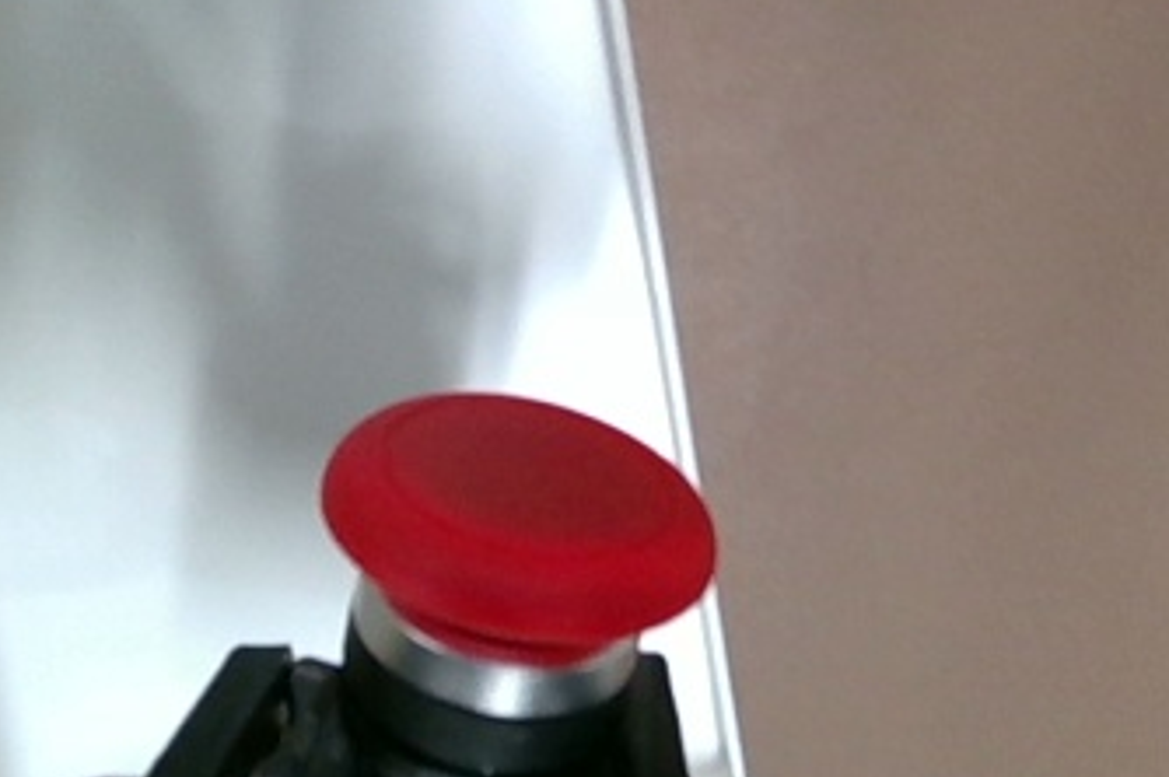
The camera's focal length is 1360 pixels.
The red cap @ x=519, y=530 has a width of 0.038 m.
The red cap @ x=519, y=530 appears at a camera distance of 0.127 m.
